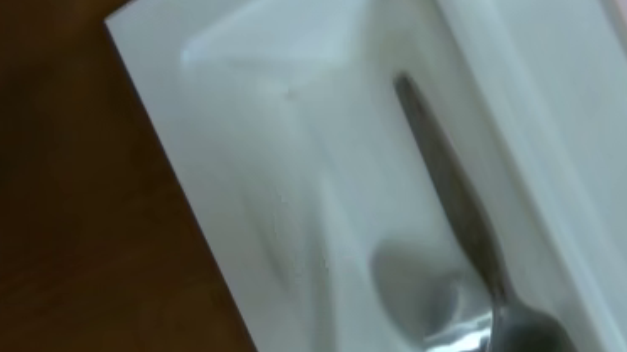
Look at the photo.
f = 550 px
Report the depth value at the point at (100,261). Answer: 246 mm
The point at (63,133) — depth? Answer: 254 mm
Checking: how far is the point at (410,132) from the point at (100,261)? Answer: 145 mm
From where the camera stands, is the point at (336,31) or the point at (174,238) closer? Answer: the point at (336,31)
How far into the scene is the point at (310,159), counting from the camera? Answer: 204 mm
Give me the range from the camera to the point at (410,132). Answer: 194 mm
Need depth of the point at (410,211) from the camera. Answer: 193 mm
